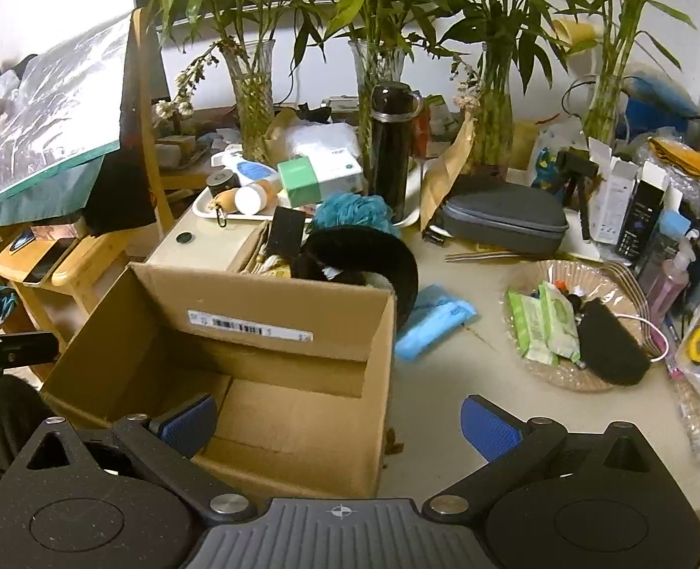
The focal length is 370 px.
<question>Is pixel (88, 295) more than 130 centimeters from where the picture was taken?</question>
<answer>nope</answer>
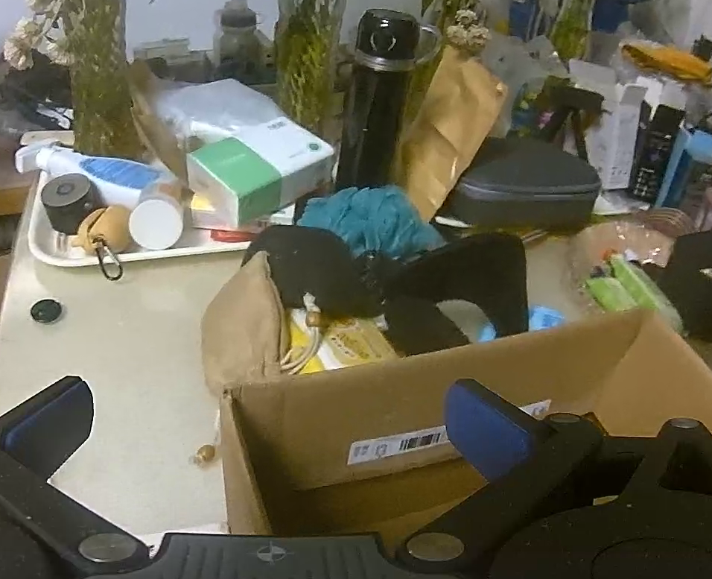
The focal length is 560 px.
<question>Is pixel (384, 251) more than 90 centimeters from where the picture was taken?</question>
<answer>nope</answer>
